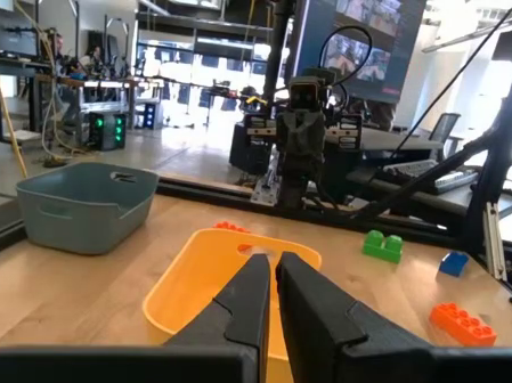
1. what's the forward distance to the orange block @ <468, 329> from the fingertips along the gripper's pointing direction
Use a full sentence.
Along where the gripper points, the separation between its tips and the orange block @ <468, 329> is 10 in.
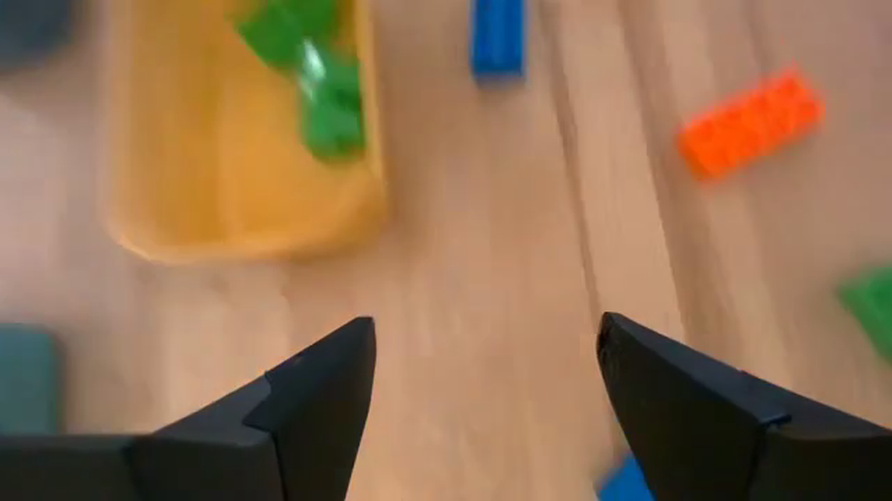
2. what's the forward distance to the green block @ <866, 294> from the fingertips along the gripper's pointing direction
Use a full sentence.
Along where the gripper points, the separation between its tips and the green block @ <866, 294> is 4 in.
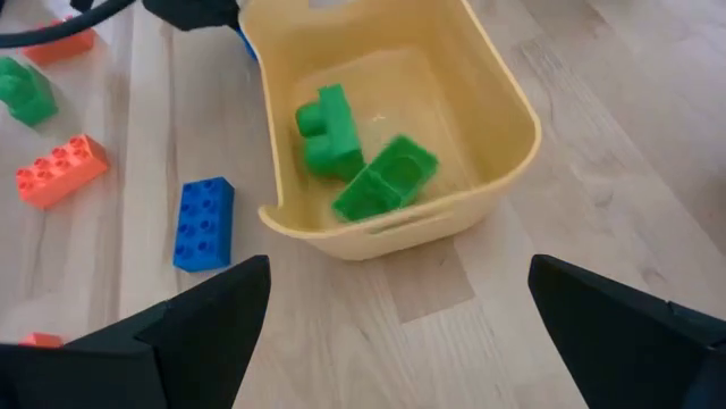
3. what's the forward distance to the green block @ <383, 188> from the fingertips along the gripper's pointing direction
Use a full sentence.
Along where the gripper points, the separation between its tips and the green block @ <383, 188> is 5 in.
